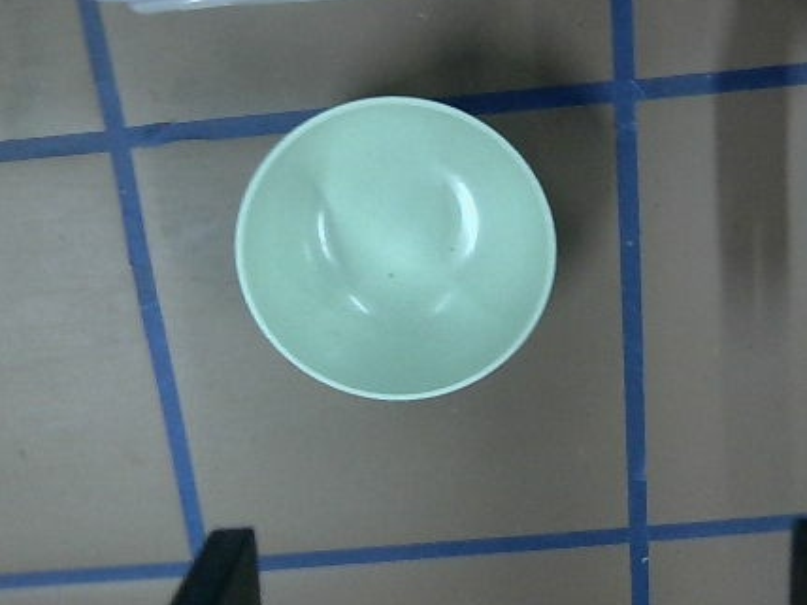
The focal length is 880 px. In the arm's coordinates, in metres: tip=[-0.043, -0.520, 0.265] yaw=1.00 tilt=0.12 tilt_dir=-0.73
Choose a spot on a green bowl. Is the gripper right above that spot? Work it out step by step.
Green bowl: at (398, 228)
Going straight down, the gripper lands at: (491, 233)
Gap right in the image ~ -0.044 m
Gap up in the image ~ -0.001 m
Image right, in the arm's axes = (cos(yaw), sin(yaw)) = (cos(1.00), sin(1.00)) = (0.540, 0.841)
Image up, in the arm's axes = (-sin(yaw), cos(yaw)) = (-0.841, 0.540)
Move = gap right * image right + gap up * image up = -0.044 * (0.540, 0.841) + (-0.001) * (-0.841, 0.540) = (-0.023, -0.038) m
Goal = tip + move = (-0.043, -0.520) + (-0.023, -0.038) = (-0.066, -0.558) m
Distance to move = sqrt((-0.023)**2 + (-0.038)**2) = 0.044 m
Lined up (within 0.02 m)? 0.044 >= 0.02, so no
